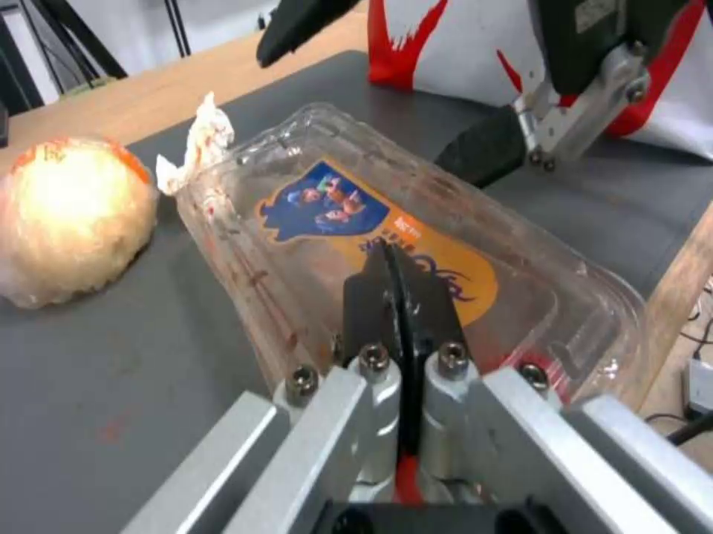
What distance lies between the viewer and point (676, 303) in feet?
0.517

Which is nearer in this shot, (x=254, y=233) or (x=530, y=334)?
(x=530, y=334)

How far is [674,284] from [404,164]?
6.16 inches

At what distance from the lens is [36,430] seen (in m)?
0.151

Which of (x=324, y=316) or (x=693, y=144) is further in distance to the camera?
(x=693, y=144)

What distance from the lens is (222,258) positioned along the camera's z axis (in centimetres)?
20.0

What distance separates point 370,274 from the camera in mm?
127

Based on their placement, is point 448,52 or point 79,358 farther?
point 448,52

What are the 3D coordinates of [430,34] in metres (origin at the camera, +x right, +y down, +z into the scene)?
(0.060, -0.142, 0.290)

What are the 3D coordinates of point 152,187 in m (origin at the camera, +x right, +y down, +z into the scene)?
(-0.134, -0.040, 0.235)

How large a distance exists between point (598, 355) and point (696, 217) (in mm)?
97

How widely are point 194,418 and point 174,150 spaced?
0.741 ft

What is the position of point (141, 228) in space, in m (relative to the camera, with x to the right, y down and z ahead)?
(-0.131, -0.019, 0.219)

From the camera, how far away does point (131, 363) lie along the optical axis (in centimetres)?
16.9

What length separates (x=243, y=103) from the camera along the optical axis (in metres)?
0.371

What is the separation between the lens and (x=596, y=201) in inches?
7.94

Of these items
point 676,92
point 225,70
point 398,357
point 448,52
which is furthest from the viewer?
point 225,70

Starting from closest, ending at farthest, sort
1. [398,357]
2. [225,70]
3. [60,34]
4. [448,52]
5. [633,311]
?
[398,357]
[633,311]
[448,52]
[225,70]
[60,34]

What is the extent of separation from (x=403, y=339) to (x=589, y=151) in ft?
0.679

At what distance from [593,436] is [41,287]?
0.235 meters

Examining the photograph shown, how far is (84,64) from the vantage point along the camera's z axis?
69.50 inches

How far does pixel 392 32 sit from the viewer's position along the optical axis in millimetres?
323

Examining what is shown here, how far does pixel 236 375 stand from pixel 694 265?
0.709 ft
